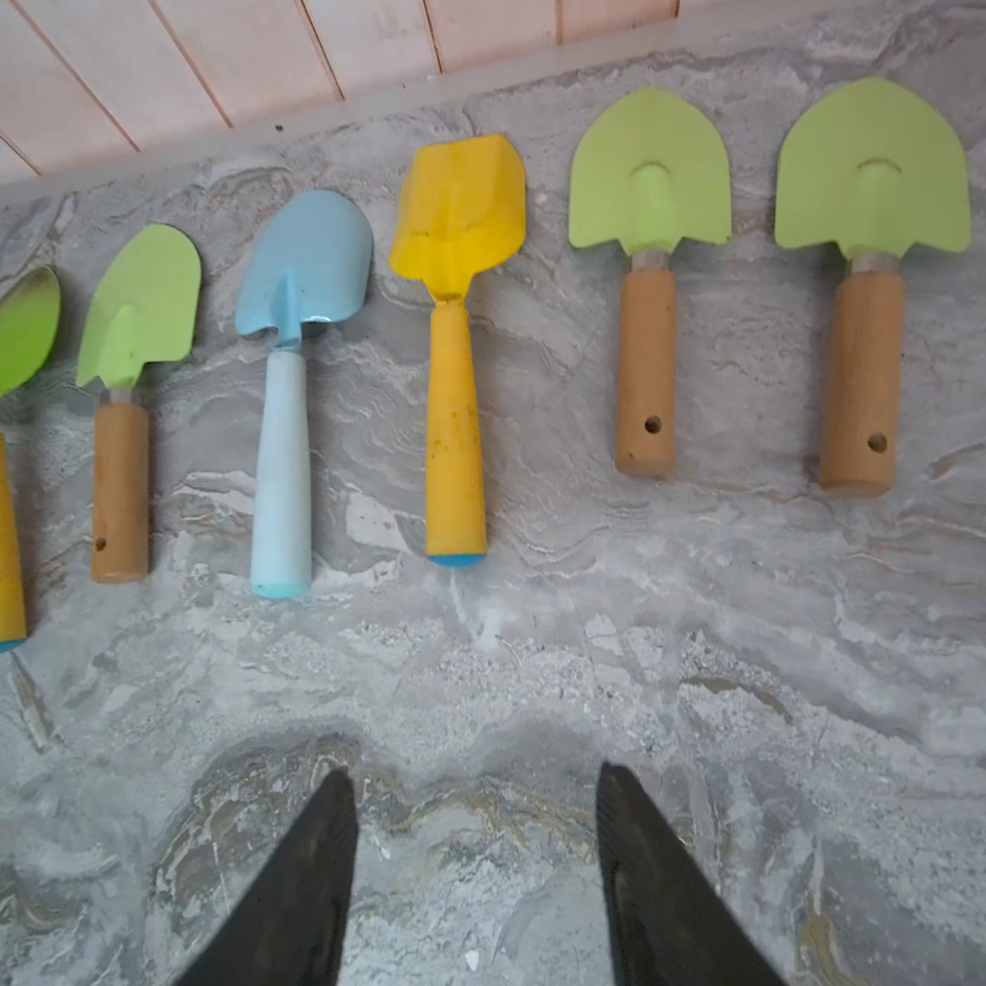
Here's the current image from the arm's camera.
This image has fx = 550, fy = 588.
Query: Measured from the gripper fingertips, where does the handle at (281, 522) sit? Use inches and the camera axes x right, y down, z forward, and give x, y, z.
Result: (-3.4, -1.4, 5.6)
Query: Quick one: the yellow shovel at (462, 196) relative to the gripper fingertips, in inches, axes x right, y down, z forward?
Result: (-0.4, -6.9, 6.3)
